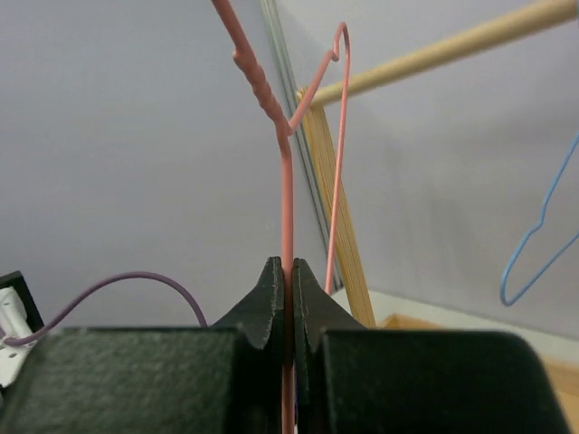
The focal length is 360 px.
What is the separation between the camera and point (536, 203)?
0.64 metres

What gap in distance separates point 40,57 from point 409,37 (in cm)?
72.5

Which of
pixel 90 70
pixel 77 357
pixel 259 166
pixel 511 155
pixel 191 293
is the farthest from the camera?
pixel 259 166

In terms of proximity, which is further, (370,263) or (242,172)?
(370,263)

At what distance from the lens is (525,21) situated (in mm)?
363

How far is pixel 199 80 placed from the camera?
872 mm

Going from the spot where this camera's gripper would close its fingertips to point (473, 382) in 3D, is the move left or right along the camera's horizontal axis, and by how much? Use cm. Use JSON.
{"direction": "right", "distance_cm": 1.8}

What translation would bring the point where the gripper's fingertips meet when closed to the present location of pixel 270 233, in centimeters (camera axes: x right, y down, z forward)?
(-6.5, 1.8, 87.7)

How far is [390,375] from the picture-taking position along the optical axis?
0.102 ft

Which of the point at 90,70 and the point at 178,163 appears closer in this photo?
the point at 90,70

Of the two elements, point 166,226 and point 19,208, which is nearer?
point 19,208

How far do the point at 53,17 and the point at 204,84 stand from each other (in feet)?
1.04

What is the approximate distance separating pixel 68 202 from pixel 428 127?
763 millimetres

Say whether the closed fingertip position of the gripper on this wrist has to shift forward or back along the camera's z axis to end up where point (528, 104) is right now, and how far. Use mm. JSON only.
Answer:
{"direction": "forward", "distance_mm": 437}

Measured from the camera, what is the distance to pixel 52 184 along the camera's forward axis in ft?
2.30

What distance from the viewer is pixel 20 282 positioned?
472 mm

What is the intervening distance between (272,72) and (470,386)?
1064mm

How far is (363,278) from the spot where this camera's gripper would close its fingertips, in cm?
60.2

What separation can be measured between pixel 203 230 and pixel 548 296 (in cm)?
77.2

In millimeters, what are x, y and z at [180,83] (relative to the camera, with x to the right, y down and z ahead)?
(-270, -329, 843)

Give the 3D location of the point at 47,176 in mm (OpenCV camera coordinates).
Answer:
(-488, -88, 696)

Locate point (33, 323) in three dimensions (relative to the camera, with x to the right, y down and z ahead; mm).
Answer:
(-358, 141, 483)

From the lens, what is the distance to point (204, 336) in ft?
0.11

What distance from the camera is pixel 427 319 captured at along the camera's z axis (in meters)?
0.84

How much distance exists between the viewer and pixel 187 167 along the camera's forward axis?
34.22 inches

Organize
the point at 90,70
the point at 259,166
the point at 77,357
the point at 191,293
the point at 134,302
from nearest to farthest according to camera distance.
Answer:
the point at 77,357 < the point at 90,70 < the point at 134,302 < the point at 191,293 < the point at 259,166

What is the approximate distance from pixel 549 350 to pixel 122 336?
823 mm
